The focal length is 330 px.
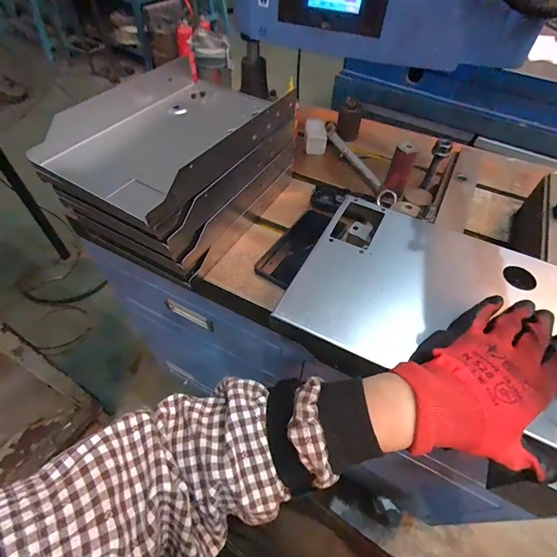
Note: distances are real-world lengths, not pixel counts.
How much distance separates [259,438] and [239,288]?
26.7cm

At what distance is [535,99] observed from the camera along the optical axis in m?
0.955

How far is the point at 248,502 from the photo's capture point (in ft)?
0.734

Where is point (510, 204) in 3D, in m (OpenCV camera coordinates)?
(0.439, -0.139, 0.620)

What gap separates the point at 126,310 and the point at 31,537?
4.104ft

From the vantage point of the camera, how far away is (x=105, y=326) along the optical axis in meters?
1.303

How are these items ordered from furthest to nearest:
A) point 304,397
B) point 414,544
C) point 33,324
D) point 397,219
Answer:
point 33,324
point 414,544
point 397,219
point 304,397

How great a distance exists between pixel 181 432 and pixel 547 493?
61.8 centimetres

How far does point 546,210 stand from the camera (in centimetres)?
49.1

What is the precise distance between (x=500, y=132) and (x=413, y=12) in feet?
2.201

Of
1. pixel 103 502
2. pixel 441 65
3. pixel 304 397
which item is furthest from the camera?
pixel 441 65

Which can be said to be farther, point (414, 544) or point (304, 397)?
point (414, 544)

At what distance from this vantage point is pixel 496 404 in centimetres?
22.4

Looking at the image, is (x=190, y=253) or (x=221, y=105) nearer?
(x=190, y=253)

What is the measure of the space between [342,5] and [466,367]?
67.3 cm

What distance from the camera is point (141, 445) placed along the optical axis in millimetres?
231

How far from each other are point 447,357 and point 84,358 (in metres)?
1.290

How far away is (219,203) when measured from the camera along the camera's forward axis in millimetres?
443

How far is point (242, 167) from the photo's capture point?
456 millimetres

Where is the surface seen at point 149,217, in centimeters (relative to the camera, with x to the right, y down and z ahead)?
(-13.6, -6.5, 34.5)

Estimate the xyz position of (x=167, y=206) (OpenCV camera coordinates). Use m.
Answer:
(-0.123, -0.080, 0.364)

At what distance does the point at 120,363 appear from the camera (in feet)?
4.177
